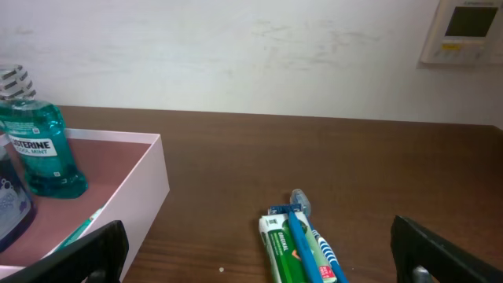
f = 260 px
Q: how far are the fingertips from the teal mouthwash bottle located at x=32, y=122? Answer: 12.4 in.
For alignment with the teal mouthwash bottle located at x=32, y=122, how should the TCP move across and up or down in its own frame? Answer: Left 9.7 in and down 1.1 in.
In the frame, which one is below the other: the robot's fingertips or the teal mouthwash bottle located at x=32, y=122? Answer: The robot's fingertips.
